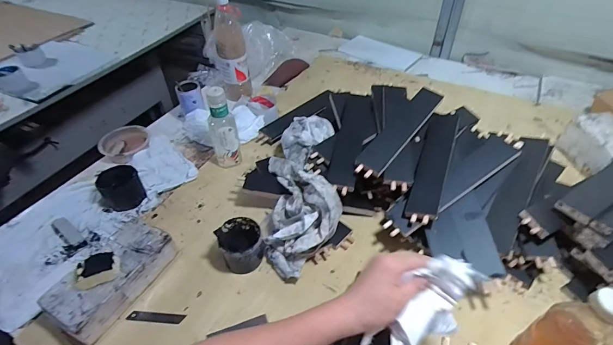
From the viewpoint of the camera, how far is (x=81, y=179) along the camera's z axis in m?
0.811

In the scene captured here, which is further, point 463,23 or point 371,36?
point 371,36

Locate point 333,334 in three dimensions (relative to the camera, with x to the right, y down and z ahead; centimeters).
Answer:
(2.9, 17.3, 36.9)

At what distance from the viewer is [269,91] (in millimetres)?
1103

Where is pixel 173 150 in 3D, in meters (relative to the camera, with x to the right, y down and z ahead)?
(-0.349, -0.058, 0.904)

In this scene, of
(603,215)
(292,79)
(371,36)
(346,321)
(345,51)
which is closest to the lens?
(346,321)

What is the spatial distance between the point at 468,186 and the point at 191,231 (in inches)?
21.88

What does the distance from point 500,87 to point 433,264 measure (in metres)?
0.989

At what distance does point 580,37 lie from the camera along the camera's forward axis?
3.700 feet

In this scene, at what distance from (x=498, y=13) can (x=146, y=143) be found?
3.918 ft

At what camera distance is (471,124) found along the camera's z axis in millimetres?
799

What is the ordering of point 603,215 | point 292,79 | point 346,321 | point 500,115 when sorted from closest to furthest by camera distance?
point 346,321, point 603,215, point 500,115, point 292,79

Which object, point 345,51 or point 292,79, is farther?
point 345,51

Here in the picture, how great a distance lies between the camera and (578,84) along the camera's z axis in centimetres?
113.6

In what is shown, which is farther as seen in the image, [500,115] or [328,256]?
[500,115]

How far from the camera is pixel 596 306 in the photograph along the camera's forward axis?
405 mm

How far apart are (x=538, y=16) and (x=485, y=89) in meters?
0.302

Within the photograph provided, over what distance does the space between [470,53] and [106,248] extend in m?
1.288

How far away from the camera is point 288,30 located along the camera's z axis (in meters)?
1.496

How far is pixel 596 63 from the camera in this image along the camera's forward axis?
1139mm

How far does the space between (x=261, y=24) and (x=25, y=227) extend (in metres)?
0.878

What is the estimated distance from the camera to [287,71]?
1.202 metres

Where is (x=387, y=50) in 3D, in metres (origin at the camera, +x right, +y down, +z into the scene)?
(0.337, -0.506, 1.427)
